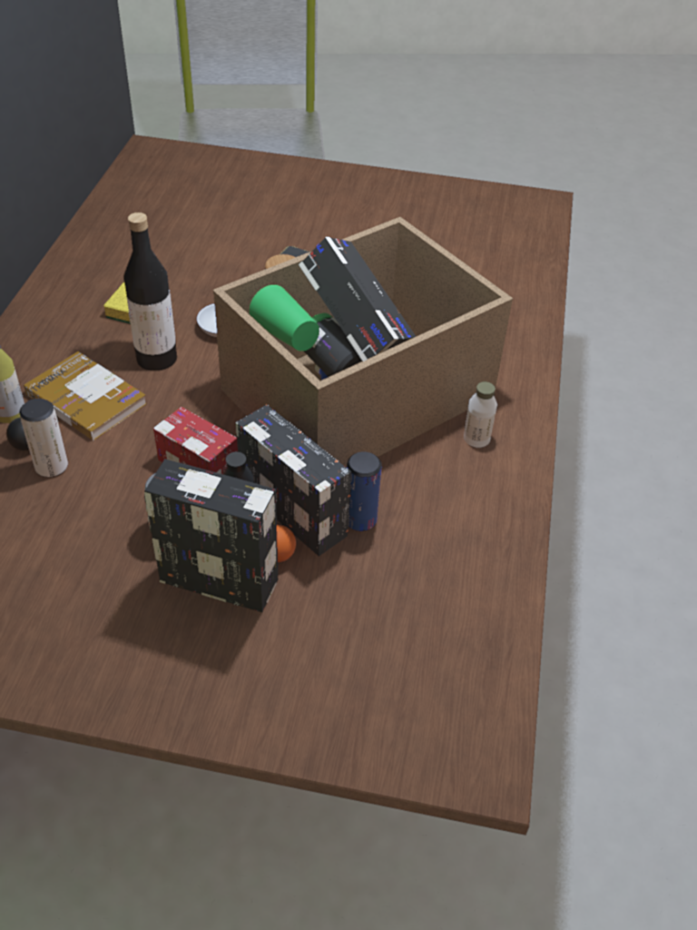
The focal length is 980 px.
Operator: Please report the distance between the lens and the bottle @ (480, 416). I need it in m.
Robot: 1.65 metres
Operator: Of the surface at (142, 151) and the box @ (193, 441), which lies nearer to the camera?
Robot: The box @ (193, 441)
Operator: Work out how far the can @ (44, 437) is from the camera's viewpoint. I need it in m.
Robot: 1.55 metres
Operator: Which is closer to where the photo was taken from, the surface at (511, 826) or the surface at (273, 380)?
Robot: The surface at (511, 826)
Operator: Check if the surface at (630, 641) is closer to camera than the surface at (54, 373).
Robot: No
Operator: At what distance from the camera does the surface at (424, 605) appear? I need it in m.
Robot: 1.46 metres
